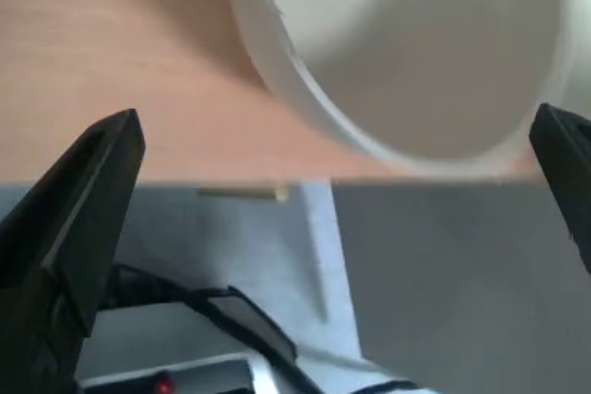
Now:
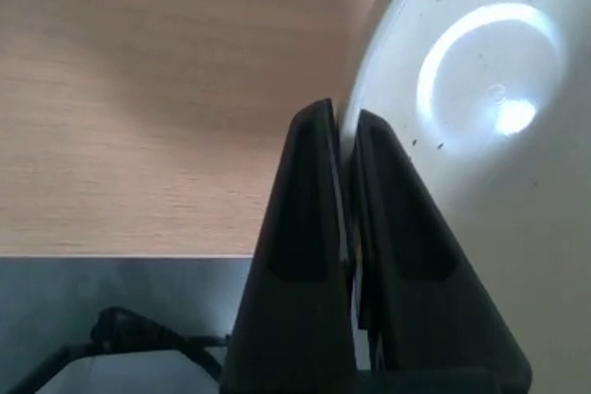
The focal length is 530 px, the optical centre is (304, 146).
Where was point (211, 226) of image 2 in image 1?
[201, 152]
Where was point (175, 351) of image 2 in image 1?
[180, 303]
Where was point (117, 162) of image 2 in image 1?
[104, 92]
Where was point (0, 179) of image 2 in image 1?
out of view
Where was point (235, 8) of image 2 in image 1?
out of view
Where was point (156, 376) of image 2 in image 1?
[163, 328]
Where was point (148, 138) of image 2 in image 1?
[133, 67]
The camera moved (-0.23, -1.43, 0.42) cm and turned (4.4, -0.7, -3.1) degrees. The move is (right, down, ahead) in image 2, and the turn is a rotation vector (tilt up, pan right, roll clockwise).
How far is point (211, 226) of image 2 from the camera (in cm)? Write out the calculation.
Same point in image 1: (201, 152)
Lens distortion: small
Corrected for the turn = (201, 152) rotated by (-4.4, 0.7, 3.1) degrees = (206, 187)
Parallax in y = 187 - 226 = -39 px
Pixels from centre = 187 - 146 = 41 px
Depth = (focal length * move down - pixels from centre * move ahead) / parallax = (530 * (-1.43) - 41 * 0.42) / (-39) = (-757.9 - 17.22) / (-39) = -775.12 / (-39) = 19.9 cm
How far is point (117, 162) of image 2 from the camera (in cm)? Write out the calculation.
Same point in image 1: (104, 92)
Lens distortion: small
Corrected for the turn = (104, 92) rotated by (-4.4, 0.7, 3.1) degrees = (115, 123)
Parallax in y = 123 - 162 = -39 px
Pixels from centre = 123 - 146 = -23 px
Depth = (focal length * move down - pixels from centre * move ahead) / parallax = (530 * (-1.43) - (-23) * 0.42) / (-39) = (-757.9 - (-9.66)) / (-39) = -748.24 / (-39) = 19.2 cm
